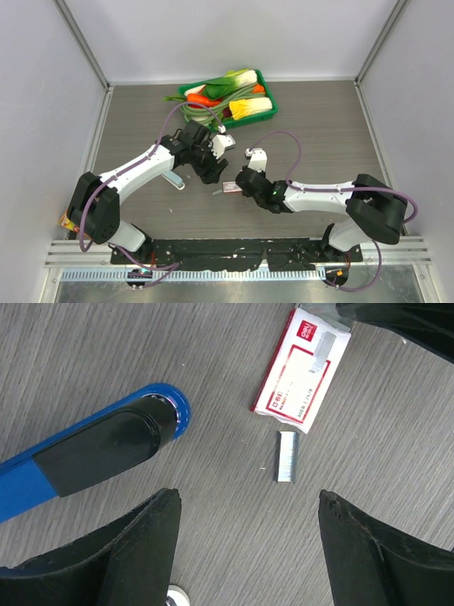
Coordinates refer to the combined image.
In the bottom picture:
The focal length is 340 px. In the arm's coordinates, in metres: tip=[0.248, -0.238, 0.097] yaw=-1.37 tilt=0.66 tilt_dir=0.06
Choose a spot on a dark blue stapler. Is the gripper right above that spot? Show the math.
Dark blue stapler: pixel (90, 454)
Spot straight below the gripper: (236, 455)
Gap right in the image ≈ -0.072 m
Gap up in the image ≈ 0.017 m
Image right, in the arm's axes = (cos(yaw), sin(yaw)) = (cos(-1.37), sin(-1.37)) = (0.199, -0.980)
Image up, in the arm's axes = (-sin(yaw), cos(yaw)) = (0.980, 0.199)
Move = gap right × image right + gap up × image up = -0.072 × (0.199, -0.980) + 0.017 × (0.980, 0.199) = (0.002, 0.074) m
Goal = tip + move = (0.248, -0.238) + (0.002, 0.074) = (0.250, -0.164) m
Length of the move = √(0.002² + 0.074²) = 0.074 m
Lined up (within 0.02 m)? 0.074 ≥ 0.02, so no
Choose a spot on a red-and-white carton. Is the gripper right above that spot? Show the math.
Red-and-white carton: pixel (302, 374)
Spot straight below the gripper: (236, 455)
Gap right in the image ≈ 0.041 m
Gap up in the image ≈ 0.053 m
Image right, in the arm's axes = (cos(yaw), sin(yaw)) = (cos(-1.37), sin(-1.37)) = (0.199, -0.980)
Image up, in the arm's axes = (-sin(yaw), cos(yaw)) = (0.980, 0.199)
Move = gap right × image right + gap up × image up = 0.041 × (0.199, -0.980) + 0.053 × (0.980, 0.199) = (0.060, -0.030) m
Goal = tip + move = (0.248, -0.238) + (0.060, -0.030) = (0.308, -0.268) m
Length of the move = √(0.060² + (-0.030)²) = 0.067 m
Lined up (within 0.02 m)? 0.067 ≥ 0.02, so no
